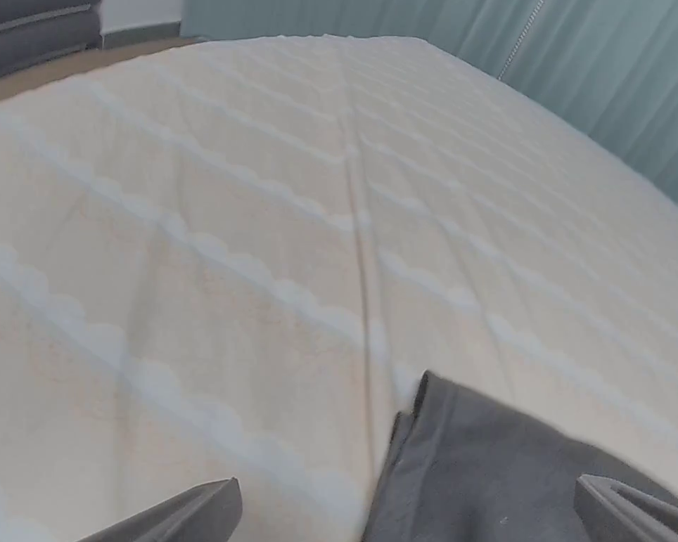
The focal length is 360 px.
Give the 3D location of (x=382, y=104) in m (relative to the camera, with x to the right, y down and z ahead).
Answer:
(0.053, -0.224, 0.467)

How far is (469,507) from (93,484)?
147 millimetres

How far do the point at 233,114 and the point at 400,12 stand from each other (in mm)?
1443

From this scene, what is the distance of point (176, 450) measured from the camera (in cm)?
12.3

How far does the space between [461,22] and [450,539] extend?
5.367ft

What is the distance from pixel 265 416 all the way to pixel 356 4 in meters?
1.80

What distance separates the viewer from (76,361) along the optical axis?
0.441ft

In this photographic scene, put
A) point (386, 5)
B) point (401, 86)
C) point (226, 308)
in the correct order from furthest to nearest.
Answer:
point (386, 5)
point (401, 86)
point (226, 308)

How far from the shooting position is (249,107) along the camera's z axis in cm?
34.8

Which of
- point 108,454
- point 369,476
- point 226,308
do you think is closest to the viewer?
point 108,454

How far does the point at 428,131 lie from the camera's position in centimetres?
44.4

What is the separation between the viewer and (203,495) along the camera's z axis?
8.2cm

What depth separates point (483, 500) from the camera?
130 mm

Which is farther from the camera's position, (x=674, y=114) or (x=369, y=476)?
(x=674, y=114)

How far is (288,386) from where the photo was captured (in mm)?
155

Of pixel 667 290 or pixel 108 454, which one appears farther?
pixel 667 290

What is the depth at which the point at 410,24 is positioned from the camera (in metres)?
1.37

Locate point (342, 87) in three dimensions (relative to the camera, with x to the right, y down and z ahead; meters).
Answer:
(-0.001, -0.239, 0.455)

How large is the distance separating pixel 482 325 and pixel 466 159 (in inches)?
10.42

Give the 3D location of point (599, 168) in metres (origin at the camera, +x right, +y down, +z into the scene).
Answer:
(0.592, -0.256, 0.703)

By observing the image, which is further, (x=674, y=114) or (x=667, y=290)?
(x=674, y=114)

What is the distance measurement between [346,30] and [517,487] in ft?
6.07

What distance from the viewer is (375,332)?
0.19m
